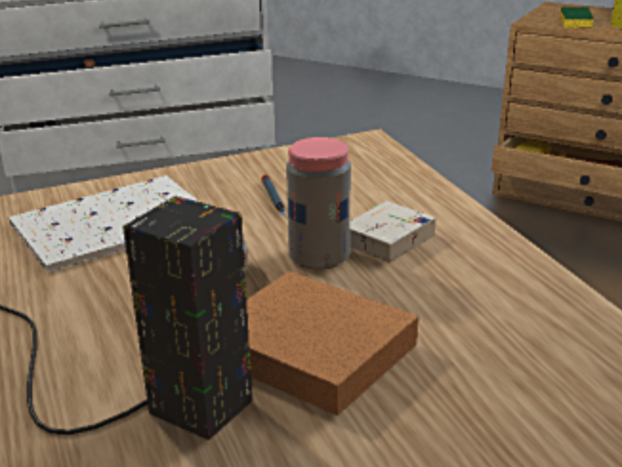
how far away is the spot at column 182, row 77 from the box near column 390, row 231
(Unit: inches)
64 inches

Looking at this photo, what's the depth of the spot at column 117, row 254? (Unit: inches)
42 inches

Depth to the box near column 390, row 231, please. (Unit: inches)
41 inches

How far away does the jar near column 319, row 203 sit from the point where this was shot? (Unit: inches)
39 inches

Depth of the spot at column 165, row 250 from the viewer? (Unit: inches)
27 inches

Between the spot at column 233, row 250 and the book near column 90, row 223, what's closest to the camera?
the spot at column 233, row 250

